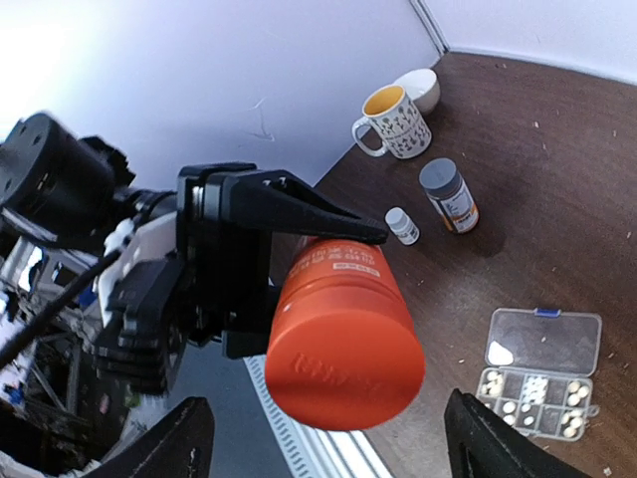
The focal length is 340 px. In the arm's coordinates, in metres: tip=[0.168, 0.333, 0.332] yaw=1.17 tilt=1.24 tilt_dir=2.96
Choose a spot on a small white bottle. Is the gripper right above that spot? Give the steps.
Small white bottle: at (401, 224)
Spot straight below the gripper: (344, 421)
Offset right in the picture ≈ -0.035 m (measured parallel to the ground, though from here the point appears right of the landing spot)
Offset up in the picture ≈ 0.319 m
Picture right, in the arm's axes = (cos(yaw), sin(yaw)) = (cos(1.17), sin(1.17)) = (0.390, 0.921)
Picture up, in the arm's axes = (-sin(yaw), cos(yaw)) = (-0.921, 0.390)
Move = offset right * picture right + offset up * picture up = -0.035 * (0.390, 0.921) + 0.319 * (-0.921, 0.390) = (-0.307, 0.092) m
Goal = tip + move = (0.168, 0.333) + (-0.307, 0.092) = (-0.139, 0.425) m
Length of the move = sqrt((-0.307)^2 + 0.092^2) = 0.320 m
Lined up (within 0.02 m)? 0.320 >= 0.02, so no
